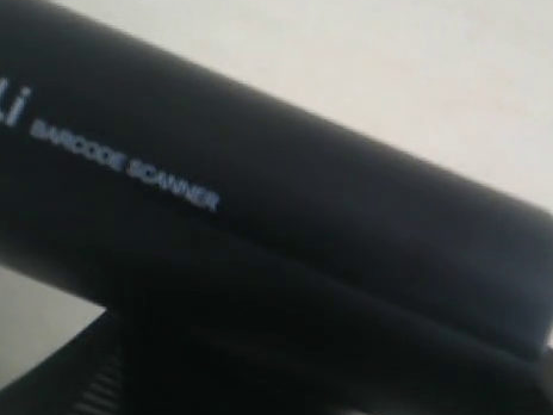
Operator: What's the camera's distance to the surface at x=148, y=163?
[A] 81 mm
[B] 151 mm
[C] 44 mm
[D] 280 mm
Robot: [A] 81 mm
Operator: how far away is the surface at x=259, y=19 from the camera in this shot
[A] 143 mm
[B] 229 mm
Robot: [B] 229 mm
Operator: What is the depth separation between the surface at x=37, y=381 and the surface at x=312, y=70, the farther of the two?
[A] 141 mm
[B] 96 mm
Robot: [A] 141 mm
Operator: I'd like the distance from the camera to the surface at x=451, y=299.
[A] 243 mm
[B] 81 mm
[C] 47 mm
[D] 140 mm
Robot: [B] 81 mm
Operator: Give me the depth of the surface at x=211, y=277.
[A] 83 mm
[B] 48 mm
[C] 28 mm
Robot: [A] 83 mm
Operator: Along the viewing direction, how far away is the surface at x=279, y=328?
[A] 57 mm
[B] 85 mm
Robot: [B] 85 mm
Operator: How far is the surface at x=211, y=277 located from the surface at x=259, y=19?
[A] 58 mm
[B] 34 mm
[C] 169 mm
[D] 99 mm
Robot: [C] 169 mm
Operator: Give an estimate of the distance between the surface at x=148, y=163 and the surface at x=37, y=381.
[A] 16 mm
[B] 34 mm
Robot: [B] 34 mm
